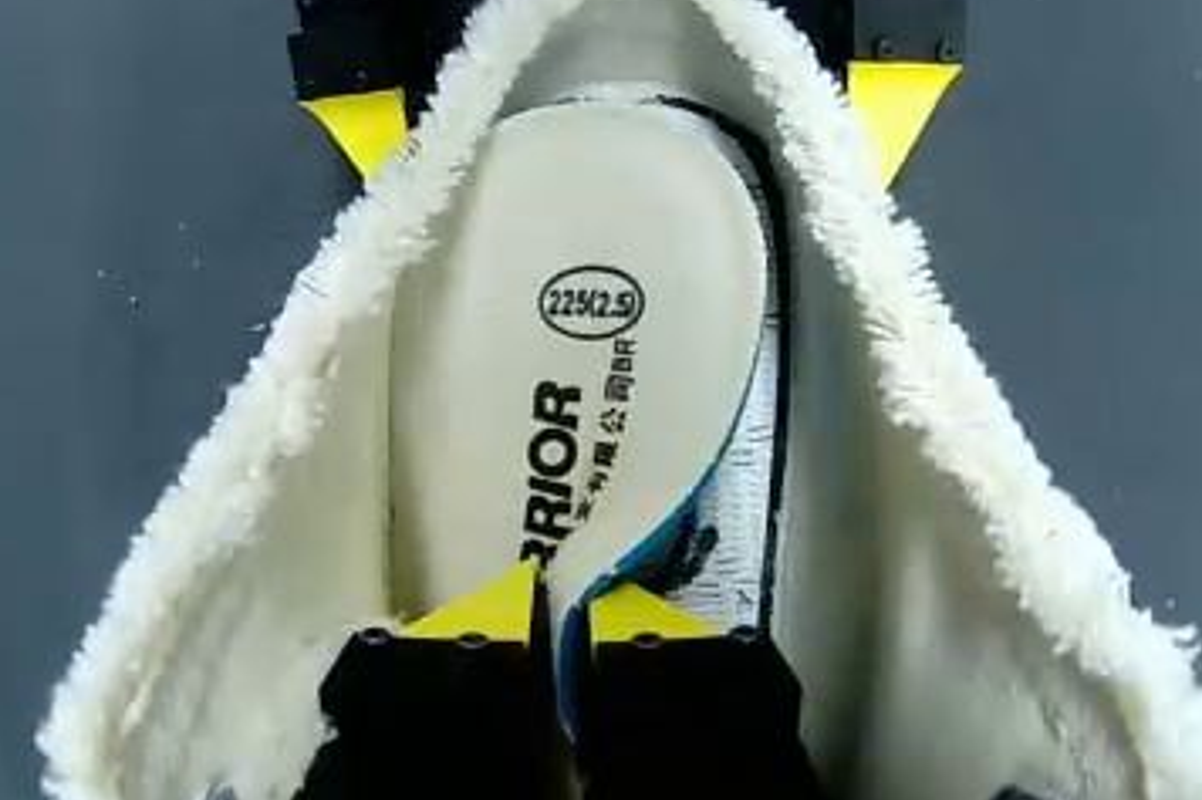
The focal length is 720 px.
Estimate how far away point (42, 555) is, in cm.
14.6
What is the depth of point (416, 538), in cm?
10.2
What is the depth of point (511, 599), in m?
0.089
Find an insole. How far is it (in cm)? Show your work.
Position in the image: (575, 325)
Endpoints: (560, 622), (594, 100)
Size in pixels = √((594 − 560)² + (622 − 100)²) = 523 px
True size ≈ 7.8 cm
Depth = focal length × true size / size in pixels = 720 × 7.8 / 523 = 10.7 cm
